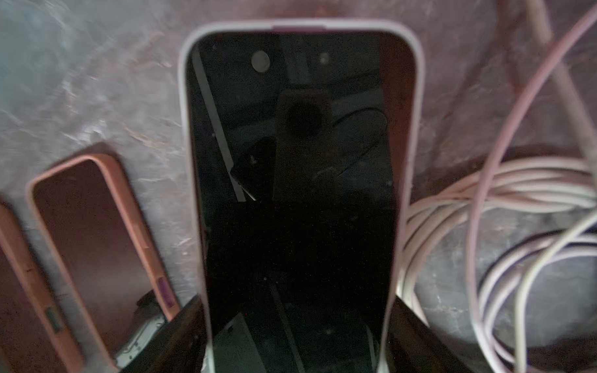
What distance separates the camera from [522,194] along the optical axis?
4.12 inches

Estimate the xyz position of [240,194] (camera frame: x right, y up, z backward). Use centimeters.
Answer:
(-2.1, -0.3, -8.0)

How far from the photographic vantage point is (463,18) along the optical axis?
0.105m

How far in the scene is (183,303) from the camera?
0.525ft

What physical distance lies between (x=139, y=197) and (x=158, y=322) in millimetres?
87

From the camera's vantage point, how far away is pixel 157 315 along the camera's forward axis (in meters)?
0.158

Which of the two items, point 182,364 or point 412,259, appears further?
point 412,259

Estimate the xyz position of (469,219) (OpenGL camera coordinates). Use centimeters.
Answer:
(7.4, -1.3, -9.7)

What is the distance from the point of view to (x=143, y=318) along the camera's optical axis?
161mm

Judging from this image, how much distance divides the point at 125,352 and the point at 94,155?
0.146 meters

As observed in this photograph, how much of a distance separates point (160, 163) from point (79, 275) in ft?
0.358

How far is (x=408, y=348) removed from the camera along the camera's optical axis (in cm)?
7.3

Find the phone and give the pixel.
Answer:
(294, 159)

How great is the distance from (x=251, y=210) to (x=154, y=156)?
103mm

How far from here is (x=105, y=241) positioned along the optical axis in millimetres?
152

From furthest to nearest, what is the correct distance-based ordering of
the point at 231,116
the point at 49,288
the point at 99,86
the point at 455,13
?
1. the point at 49,288
2. the point at 99,86
3. the point at 455,13
4. the point at 231,116

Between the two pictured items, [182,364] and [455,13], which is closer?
[182,364]

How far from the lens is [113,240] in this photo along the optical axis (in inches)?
5.94
